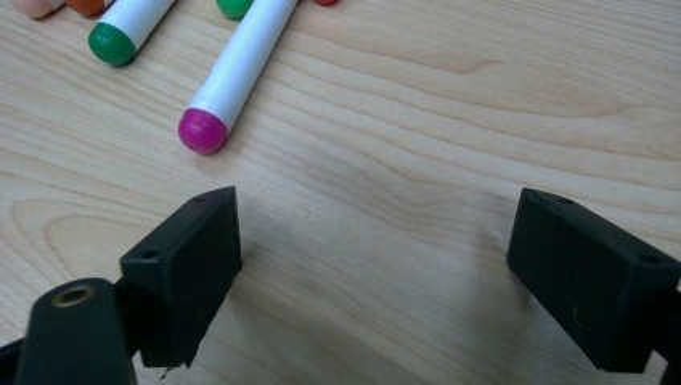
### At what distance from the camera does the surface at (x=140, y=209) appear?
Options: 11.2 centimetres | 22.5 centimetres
11.2 centimetres

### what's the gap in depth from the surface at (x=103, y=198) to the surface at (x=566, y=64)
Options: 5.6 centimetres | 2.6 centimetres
2.6 centimetres

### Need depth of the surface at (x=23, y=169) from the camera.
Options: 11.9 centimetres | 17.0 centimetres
11.9 centimetres

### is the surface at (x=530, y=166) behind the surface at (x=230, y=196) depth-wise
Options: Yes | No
Yes

